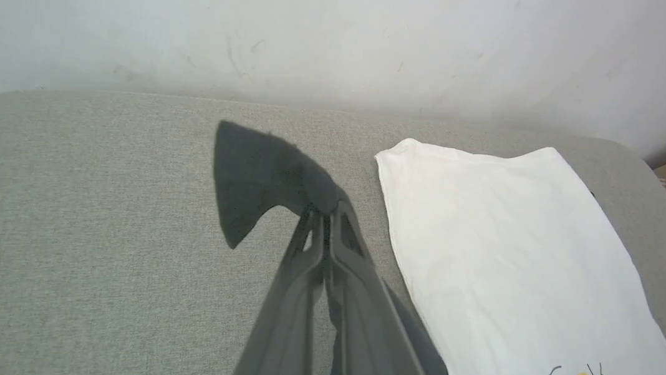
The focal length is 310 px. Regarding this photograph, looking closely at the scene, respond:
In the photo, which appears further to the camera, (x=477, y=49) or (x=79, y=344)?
(x=477, y=49)

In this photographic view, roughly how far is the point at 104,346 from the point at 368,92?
0.465m

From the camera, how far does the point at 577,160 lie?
504 millimetres

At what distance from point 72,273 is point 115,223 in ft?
0.155

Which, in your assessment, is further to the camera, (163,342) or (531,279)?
(531,279)

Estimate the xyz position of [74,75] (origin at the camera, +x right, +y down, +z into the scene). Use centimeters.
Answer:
(-39.6, -17.0, 45.1)

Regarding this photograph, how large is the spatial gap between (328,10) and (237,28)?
0.125m

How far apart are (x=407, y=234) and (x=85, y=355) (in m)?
0.280

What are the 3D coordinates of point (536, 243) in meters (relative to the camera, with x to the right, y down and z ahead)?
(0.244, 0.068, 0.365)

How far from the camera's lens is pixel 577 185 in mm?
406

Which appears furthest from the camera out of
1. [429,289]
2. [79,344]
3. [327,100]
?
[327,100]

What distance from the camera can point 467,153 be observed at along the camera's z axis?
0.421 metres

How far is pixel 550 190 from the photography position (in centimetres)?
41.0

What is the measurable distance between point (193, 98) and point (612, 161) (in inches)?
27.75

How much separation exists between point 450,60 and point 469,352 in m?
0.397

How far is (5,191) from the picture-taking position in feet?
0.844

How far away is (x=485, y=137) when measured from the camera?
46.1 cm

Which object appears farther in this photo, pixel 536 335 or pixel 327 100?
pixel 327 100

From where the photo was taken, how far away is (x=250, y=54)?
1.441 ft

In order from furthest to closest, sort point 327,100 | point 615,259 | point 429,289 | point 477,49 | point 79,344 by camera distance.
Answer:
point 327,100 → point 477,49 → point 615,259 → point 429,289 → point 79,344

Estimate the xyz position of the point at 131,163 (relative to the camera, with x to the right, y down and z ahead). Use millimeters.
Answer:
(-195, -24, 296)

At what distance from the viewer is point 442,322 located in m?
0.287

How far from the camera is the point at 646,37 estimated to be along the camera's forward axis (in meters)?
0.433
